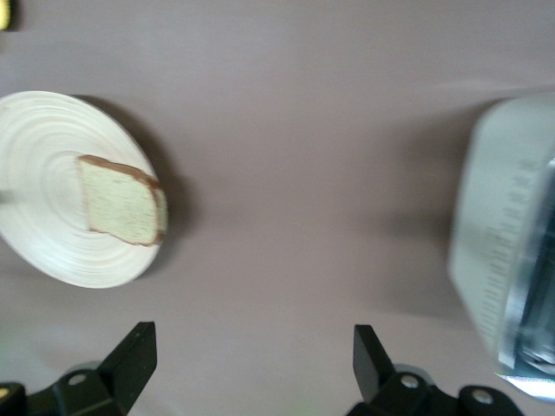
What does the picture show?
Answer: A slice of bread on a round, pale plate sits at the left of a greyish surface, with a white boxy appliance at the right and two black gripper fingers at the bottom.
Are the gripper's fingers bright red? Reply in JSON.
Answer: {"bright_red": false, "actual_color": "black"}
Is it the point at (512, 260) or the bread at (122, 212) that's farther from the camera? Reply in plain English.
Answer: Measured from the camera, the farther of the point at (512, 260) and the bread at (122, 212) is the bread.
